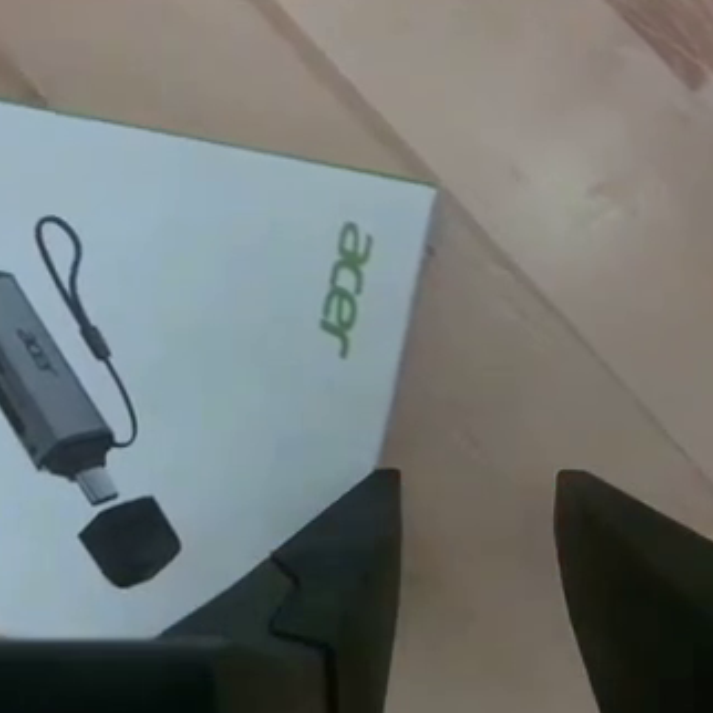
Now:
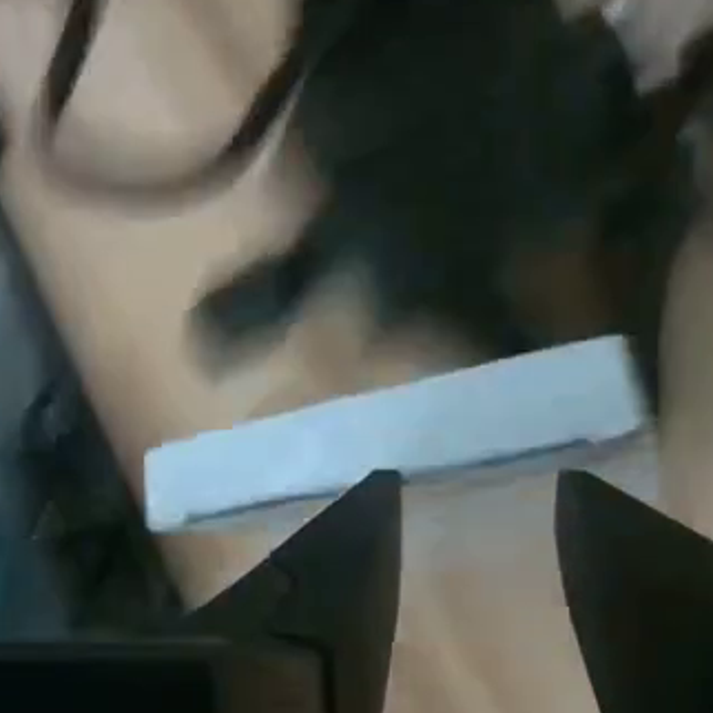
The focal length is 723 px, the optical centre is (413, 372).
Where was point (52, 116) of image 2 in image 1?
out of view
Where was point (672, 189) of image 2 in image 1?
moved
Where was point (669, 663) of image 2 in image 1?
on the gripper
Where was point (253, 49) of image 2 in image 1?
out of view
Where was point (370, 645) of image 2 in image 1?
on the gripper
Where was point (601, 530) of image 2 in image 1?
on the gripper
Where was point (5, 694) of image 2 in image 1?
on the gripper
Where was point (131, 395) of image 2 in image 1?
out of view
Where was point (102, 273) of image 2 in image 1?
out of view
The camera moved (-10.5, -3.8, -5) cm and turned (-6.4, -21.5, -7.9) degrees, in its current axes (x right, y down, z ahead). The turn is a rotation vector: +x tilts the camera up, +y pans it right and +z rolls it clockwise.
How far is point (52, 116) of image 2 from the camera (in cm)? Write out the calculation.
In image 1: out of view, so can't triangulate
Depth ≈ 29.9 cm
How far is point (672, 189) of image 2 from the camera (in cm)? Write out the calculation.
In image 1: it moved, so can't triangulate
Depth ≈ 19.1 cm
